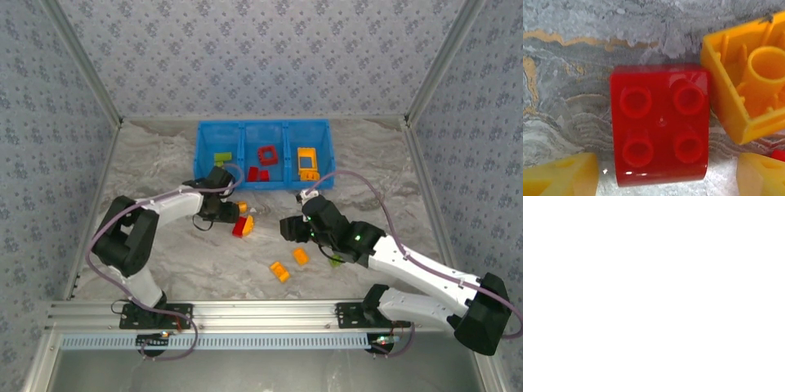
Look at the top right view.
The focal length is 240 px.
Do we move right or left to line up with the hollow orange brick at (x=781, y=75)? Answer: right
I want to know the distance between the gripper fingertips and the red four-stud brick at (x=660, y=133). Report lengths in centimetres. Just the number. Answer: 2.3
